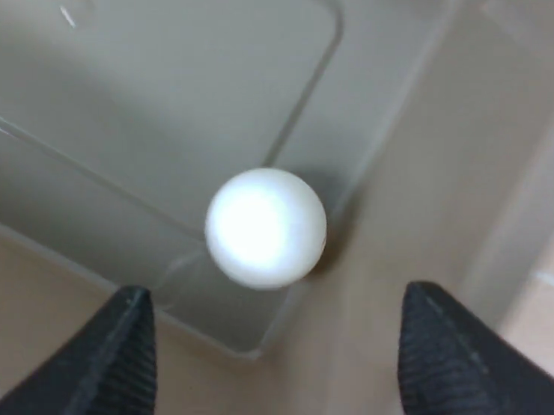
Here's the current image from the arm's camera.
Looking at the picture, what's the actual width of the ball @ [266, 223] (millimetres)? I'd put it at 39 mm.
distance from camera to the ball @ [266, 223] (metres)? 0.212 m or so.
